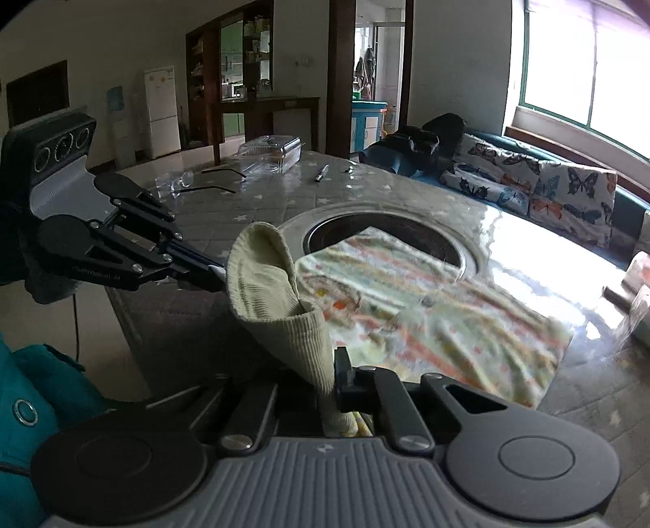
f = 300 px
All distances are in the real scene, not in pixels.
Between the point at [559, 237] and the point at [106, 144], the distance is 5.24m.
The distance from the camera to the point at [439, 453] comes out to 0.05m.
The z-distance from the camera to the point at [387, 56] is 3.47m.
